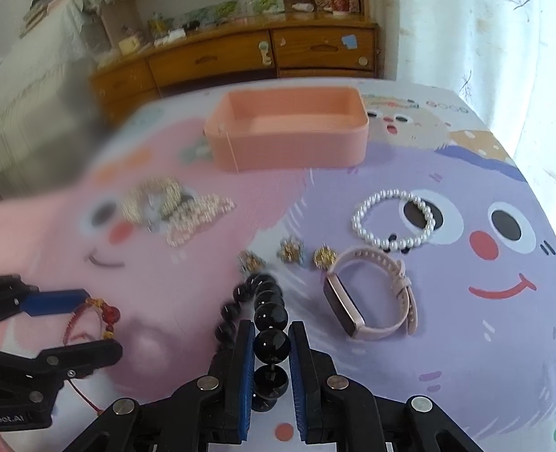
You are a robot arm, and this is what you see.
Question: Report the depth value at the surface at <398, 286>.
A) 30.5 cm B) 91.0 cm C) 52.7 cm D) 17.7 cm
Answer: D

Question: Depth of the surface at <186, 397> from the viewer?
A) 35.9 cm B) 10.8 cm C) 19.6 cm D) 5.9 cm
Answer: D

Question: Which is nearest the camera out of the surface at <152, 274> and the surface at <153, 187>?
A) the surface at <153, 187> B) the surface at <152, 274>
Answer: B

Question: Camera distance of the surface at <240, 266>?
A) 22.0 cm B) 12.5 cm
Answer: A

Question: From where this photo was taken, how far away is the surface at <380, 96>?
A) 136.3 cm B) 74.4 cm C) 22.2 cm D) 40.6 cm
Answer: D

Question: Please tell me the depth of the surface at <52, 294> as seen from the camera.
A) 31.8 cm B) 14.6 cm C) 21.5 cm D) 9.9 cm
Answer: B

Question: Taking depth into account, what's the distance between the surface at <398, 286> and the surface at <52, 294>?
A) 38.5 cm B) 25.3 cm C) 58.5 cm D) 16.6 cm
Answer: B

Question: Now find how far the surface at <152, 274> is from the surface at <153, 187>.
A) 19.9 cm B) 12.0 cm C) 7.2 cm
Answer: B

